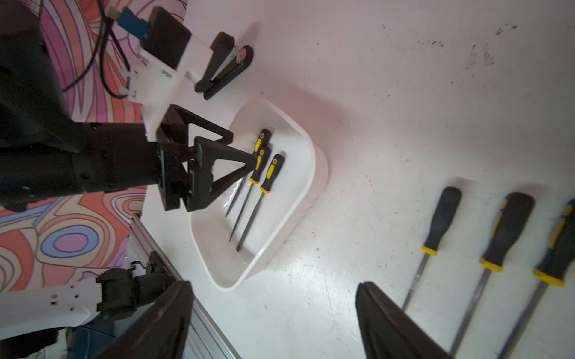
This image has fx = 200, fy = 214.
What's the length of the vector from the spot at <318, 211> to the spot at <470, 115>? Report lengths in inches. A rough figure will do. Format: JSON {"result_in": 7}
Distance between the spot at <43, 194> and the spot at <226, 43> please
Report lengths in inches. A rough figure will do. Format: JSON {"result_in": 13}
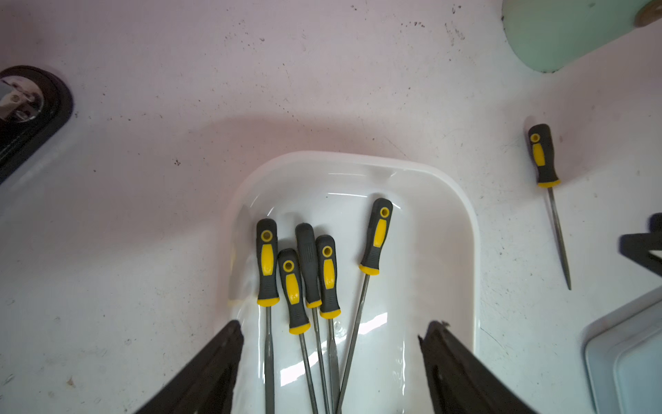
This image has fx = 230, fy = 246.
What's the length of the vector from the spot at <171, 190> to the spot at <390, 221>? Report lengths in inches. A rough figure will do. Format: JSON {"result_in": 7}
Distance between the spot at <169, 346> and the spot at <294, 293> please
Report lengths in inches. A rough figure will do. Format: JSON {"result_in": 4}
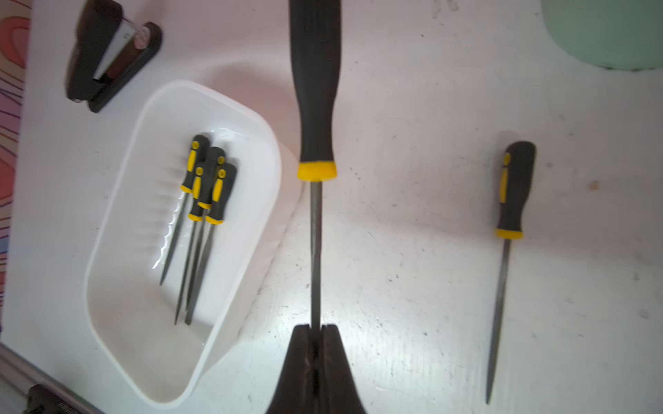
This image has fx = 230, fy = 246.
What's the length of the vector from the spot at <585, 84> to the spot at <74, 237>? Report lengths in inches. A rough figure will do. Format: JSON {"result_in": 24}
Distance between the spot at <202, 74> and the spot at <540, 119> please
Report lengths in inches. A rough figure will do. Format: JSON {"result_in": 13}
